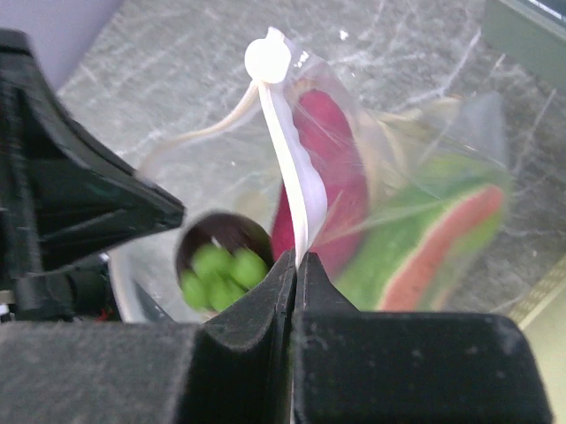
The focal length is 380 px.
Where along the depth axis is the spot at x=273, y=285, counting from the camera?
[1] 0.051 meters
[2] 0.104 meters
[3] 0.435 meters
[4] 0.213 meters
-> 2
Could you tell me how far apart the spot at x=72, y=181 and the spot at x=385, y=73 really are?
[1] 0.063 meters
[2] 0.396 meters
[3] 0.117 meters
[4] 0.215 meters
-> 2
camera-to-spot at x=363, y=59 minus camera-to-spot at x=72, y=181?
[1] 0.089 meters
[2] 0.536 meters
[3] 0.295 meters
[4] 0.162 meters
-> 3
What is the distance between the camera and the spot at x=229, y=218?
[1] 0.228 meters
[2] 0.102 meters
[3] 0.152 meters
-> 1
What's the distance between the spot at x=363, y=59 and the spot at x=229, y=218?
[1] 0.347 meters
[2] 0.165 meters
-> 1
